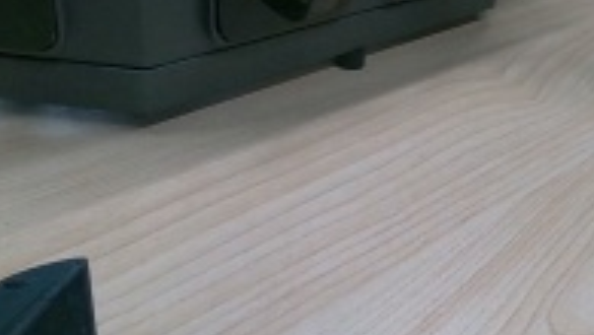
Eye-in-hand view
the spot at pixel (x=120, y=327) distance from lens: 17.1cm
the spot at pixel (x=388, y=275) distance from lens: 19.7cm
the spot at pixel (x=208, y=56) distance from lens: 25.5cm
